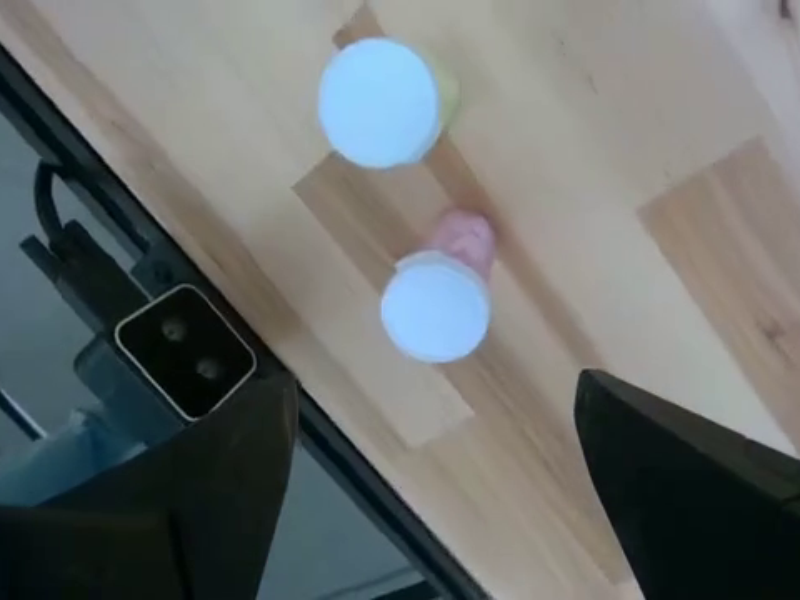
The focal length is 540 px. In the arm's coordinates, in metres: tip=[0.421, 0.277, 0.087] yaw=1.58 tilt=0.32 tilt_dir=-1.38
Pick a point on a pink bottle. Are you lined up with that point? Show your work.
Pink bottle: at (435, 309)
Where the gripper would land: (457, 345)
Error right in the picture ~ -0.006 m
Error up in the picture ~ 0.009 m
Picture right, in the arm's axes = (cos(yaw), sin(yaw)) = (cos(1.58), sin(1.58)) = (-0.009, 1.000)
Picture up, in the arm's axes = (-sin(yaw), cos(yaw)) = (-1.000, -0.009)
Move = error right * picture right + error up * picture up = -0.006 * (-0.009, 1.000) + 0.009 * (-1.000, -0.009) = (-0.009, -0.006) m
Target = tip + move = (0.421, 0.277) + (-0.009, -0.006) = (0.412, 0.271) m
Distance to move = sqrt((-0.009)**2 + (-0.006)**2) = 0.011 m
Lined up (within 0.02 m)? 0.011 < 0.02, so yes
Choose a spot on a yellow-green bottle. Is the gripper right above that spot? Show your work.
Yellow-green bottle: at (379, 104)
Where the gripper would land: (457, 345)
Error right in the picture ~ -0.020 m
Error up in the picture ~ 0.054 m
Picture right, in the arm's axes = (cos(yaw), sin(yaw)) = (cos(1.58), sin(1.58)) = (-0.009, 1.000)
Picture up, in the arm's axes = (-sin(yaw), cos(yaw)) = (-1.000, -0.009)
Move = error right * picture right + error up * picture up = -0.020 * (-0.009, 1.000) + 0.054 * (-1.000, -0.009) = (-0.054, -0.020) m
Target = tip + move = (0.421, 0.277) + (-0.054, -0.020) = (0.367, 0.257) m
Distance to move = sqrt((-0.054)**2 + (-0.020)**2) = 0.058 m
Lined up (within 0.02 m)? 0.058 >= 0.02, so no
